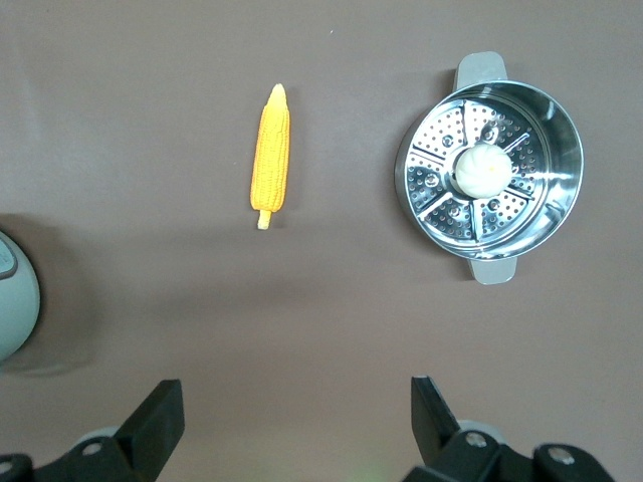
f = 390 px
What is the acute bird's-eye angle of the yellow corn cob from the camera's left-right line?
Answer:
82°
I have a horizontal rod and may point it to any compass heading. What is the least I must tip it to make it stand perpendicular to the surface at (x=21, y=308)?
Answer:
5°
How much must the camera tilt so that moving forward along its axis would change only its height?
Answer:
10°
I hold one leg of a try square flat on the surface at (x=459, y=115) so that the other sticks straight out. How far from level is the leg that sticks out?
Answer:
85°
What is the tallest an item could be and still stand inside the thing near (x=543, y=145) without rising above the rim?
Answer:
2.6 inches
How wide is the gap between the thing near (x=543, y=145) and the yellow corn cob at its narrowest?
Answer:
6.0 inches
